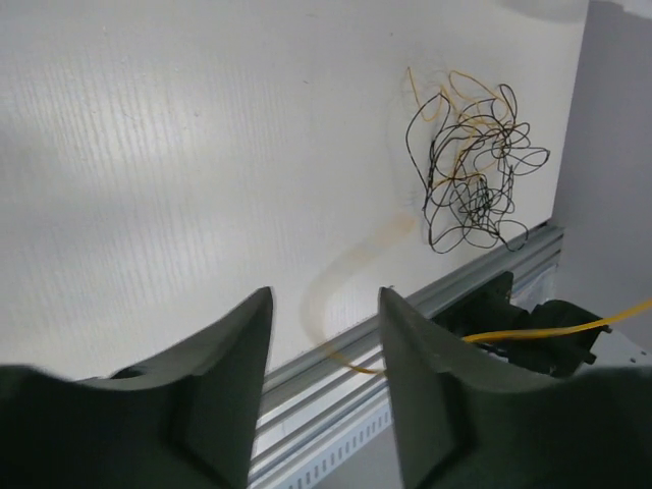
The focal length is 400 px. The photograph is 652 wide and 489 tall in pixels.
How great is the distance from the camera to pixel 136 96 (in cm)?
22.0

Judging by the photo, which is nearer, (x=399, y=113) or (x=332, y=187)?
(x=332, y=187)

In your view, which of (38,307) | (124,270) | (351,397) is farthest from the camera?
(351,397)

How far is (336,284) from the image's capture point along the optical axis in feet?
1.204

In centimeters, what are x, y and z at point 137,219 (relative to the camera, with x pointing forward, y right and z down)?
(23.8, -10.5, -2.1)

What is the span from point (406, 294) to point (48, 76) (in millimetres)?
367

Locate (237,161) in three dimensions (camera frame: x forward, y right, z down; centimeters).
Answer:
(26.9, -5.1, -6.2)

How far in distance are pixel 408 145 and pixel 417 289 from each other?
0.173 metres

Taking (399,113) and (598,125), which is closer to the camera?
(399,113)

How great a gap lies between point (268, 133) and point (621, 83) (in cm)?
62.2

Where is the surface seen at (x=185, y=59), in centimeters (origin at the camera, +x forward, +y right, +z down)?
(23.1, -7.4, -11.3)

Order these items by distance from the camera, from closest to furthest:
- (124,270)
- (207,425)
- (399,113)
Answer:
(207,425), (124,270), (399,113)

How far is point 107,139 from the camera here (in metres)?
0.217

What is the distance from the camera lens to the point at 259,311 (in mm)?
122

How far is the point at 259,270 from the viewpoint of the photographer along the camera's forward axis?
0.306 m

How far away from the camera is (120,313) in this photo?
0.248m

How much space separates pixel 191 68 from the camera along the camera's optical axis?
0.767 feet

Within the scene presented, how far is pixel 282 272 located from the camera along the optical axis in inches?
12.67

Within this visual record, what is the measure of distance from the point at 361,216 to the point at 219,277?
144 mm

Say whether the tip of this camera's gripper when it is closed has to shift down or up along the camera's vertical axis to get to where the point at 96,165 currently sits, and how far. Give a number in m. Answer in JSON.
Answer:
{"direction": "up", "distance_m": 0.065}

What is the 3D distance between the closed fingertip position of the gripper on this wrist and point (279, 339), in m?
0.200

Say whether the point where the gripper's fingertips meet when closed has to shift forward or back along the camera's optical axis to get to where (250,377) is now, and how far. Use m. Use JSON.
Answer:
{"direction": "back", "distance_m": 0.039}

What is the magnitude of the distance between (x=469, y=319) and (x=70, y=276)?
1.523 ft

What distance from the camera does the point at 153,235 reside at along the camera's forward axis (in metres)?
0.247

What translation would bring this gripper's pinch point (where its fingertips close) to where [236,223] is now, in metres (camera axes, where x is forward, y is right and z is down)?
(0.133, -0.053, -0.039)

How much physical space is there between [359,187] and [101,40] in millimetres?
214

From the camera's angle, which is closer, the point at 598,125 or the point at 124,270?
the point at 124,270
